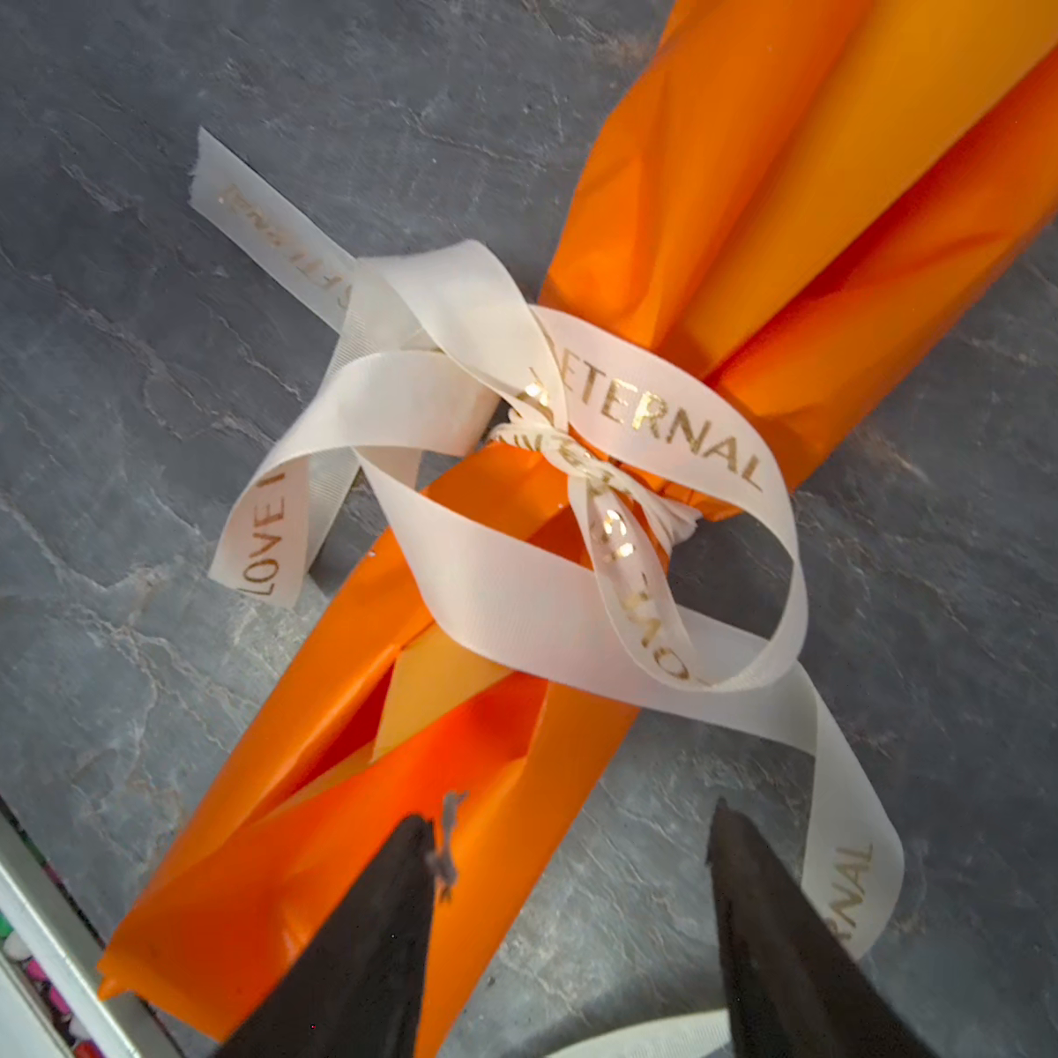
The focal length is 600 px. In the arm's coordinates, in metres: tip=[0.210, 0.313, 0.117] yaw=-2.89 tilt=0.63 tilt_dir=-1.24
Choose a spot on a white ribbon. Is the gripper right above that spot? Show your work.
White ribbon: pixel (448, 346)
Where the gripper would land: (577, 764)
Offset right in the picture: about -0.033 m
Offset up in the picture: about 0.098 m
Picture right, in the arm's axes = (cos(yaw), sin(yaw)) = (cos(-2.89), sin(-2.89)) = (-0.969, -0.249)
Picture up, in the arm's axes = (-sin(yaw), cos(yaw)) = (0.249, -0.969)
Move = offset right * picture right + offset up * picture up = -0.033 * (-0.969, -0.249) + 0.098 * (0.249, -0.969) = (0.056, -0.087) m
Target = tip + move = (0.210, 0.313) + (0.056, -0.087) = (0.266, 0.226) m
Distance to move = sqrt(0.056^2 + (-0.087)^2) = 0.103 m
Lined up (within 0.02 m)? 0.103 >= 0.02, so no
